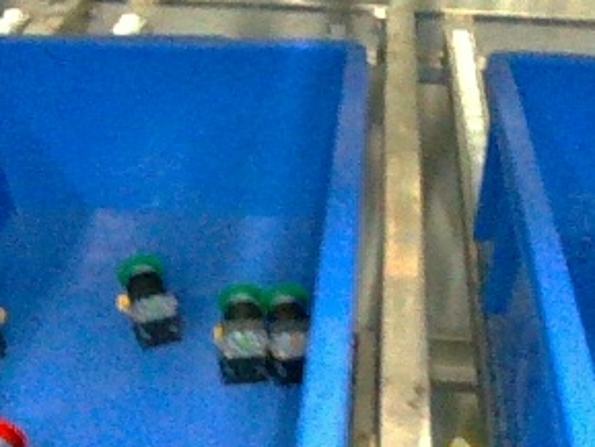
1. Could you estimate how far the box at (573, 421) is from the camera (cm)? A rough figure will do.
35 centimetres from the camera.
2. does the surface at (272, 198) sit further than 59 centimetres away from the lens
yes
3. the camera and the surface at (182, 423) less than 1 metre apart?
yes
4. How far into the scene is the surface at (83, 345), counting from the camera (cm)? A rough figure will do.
About 64 centimetres.
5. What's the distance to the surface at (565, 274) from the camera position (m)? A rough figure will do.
That's 0.45 metres.
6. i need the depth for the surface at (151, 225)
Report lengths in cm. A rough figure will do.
79 centimetres.
